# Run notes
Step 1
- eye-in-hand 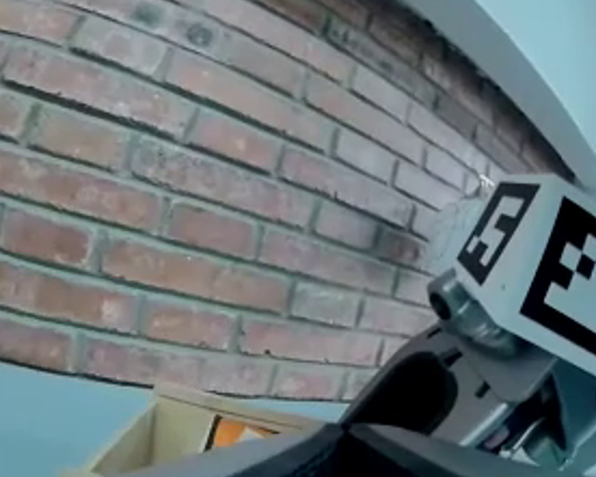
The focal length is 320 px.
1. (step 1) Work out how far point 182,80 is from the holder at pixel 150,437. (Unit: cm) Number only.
39.0
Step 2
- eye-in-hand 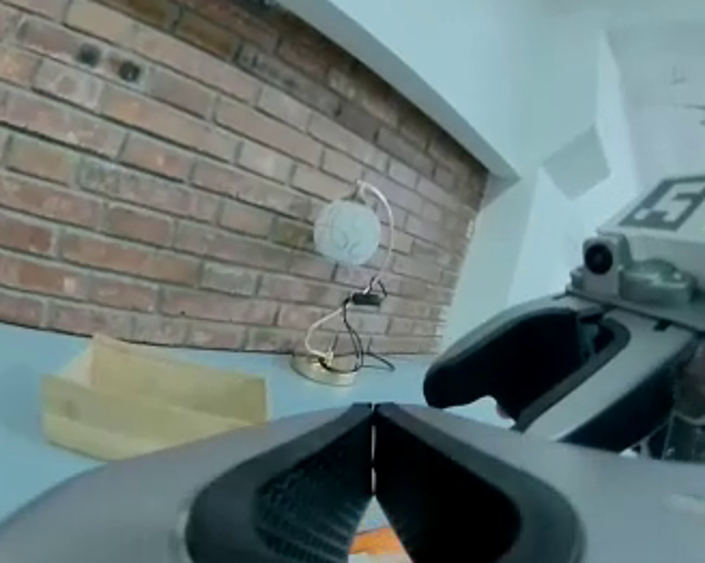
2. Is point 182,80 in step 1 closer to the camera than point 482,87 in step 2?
Yes
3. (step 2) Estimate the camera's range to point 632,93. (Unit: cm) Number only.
206.6
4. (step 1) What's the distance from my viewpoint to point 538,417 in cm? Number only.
11.5
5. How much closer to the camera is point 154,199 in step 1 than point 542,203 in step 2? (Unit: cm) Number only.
63.8
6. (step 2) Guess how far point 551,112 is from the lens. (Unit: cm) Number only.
91.2
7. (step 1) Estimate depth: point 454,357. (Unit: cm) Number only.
15.5
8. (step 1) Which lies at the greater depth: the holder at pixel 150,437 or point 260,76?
point 260,76
